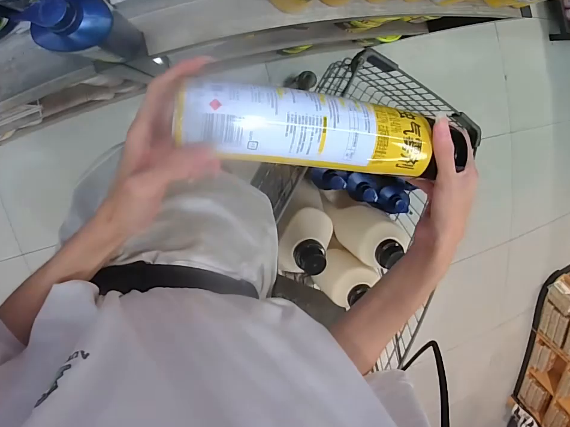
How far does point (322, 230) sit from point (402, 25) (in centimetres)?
61.5

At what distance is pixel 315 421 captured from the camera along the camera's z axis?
0.768 ft

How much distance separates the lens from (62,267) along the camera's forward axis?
297 millimetres

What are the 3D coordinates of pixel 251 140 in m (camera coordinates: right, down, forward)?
(-0.025, -0.056, 0.279)

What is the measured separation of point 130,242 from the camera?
0.378 meters

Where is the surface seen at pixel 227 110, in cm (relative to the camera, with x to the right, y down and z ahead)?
(-4.1, -7.7, 26.6)

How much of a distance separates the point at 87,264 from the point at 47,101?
679mm

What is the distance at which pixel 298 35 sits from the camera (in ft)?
2.845

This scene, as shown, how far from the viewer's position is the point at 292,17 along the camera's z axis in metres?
0.497

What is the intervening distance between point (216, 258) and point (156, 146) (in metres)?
0.158

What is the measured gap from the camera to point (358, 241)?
788mm

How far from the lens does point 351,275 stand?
79.0cm

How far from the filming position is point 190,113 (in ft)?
0.853

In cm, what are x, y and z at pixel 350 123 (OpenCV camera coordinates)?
(5.6, -7.5, 29.8)

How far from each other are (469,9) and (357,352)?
2.003 feet

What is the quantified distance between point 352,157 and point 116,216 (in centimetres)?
20.6

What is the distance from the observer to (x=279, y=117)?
0.280 m
